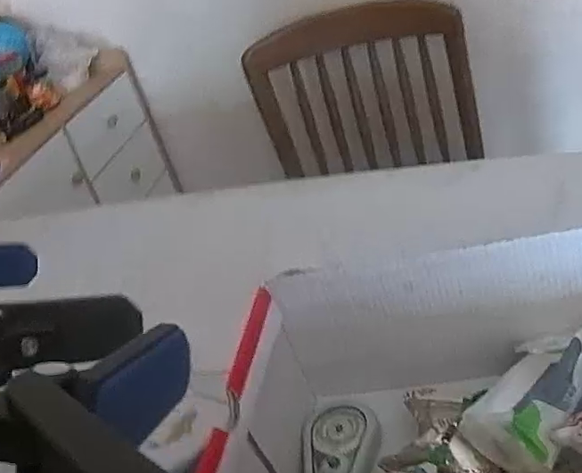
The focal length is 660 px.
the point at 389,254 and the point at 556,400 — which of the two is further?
the point at 389,254

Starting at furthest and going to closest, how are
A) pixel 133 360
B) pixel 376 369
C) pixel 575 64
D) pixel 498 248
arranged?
pixel 575 64
pixel 376 369
pixel 498 248
pixel 133 360

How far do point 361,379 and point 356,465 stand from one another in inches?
2.68

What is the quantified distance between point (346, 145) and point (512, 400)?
108.7 centimetres

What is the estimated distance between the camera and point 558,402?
0.321 meters

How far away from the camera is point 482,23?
1.253 metres

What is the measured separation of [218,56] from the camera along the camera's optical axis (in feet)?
4.748

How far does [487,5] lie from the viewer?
1.231 meters

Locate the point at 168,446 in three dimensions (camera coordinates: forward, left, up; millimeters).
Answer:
(489, 98, -161)

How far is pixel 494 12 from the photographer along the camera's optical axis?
123.4 centimetres

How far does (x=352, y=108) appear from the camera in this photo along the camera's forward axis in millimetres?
1370

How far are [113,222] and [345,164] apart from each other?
2.276 ft

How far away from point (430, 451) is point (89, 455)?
31.7cm

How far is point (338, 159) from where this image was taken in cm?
142.8

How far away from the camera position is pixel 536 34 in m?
1.236

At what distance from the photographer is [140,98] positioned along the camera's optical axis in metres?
1.536

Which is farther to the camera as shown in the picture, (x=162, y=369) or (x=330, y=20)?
(x=330, y=20)

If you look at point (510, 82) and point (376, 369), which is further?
point (510, 82)

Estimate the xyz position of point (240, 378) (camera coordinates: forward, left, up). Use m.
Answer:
(0.369, 0.030, -0.080)

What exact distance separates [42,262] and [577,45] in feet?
3.529

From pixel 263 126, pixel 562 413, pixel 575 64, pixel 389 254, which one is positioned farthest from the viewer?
pixel 263 126

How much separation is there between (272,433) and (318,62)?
1.046 m

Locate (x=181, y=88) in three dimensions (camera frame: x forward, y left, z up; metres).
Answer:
(1.515, 0.262, 0.339)
